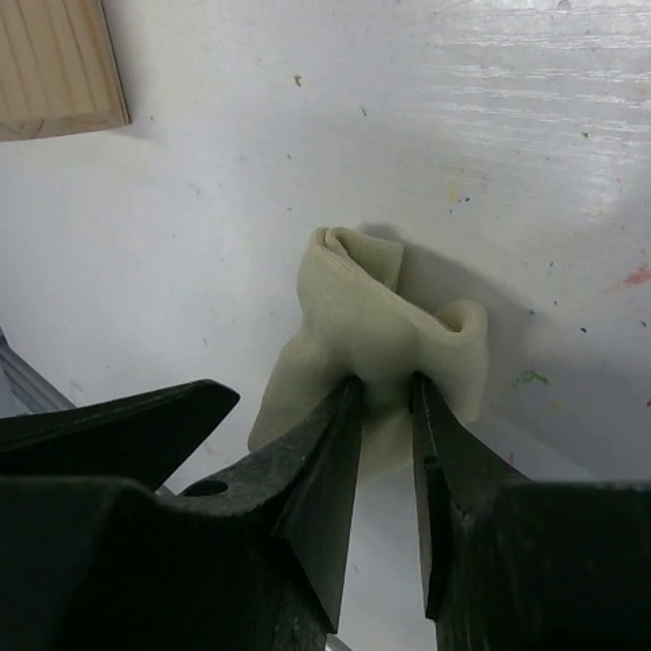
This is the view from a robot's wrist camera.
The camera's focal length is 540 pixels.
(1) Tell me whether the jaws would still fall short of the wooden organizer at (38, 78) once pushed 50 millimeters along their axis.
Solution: yes
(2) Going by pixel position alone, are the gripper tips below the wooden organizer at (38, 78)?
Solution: yes
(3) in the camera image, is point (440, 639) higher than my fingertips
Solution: no
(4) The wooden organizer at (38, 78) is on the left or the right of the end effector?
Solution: left
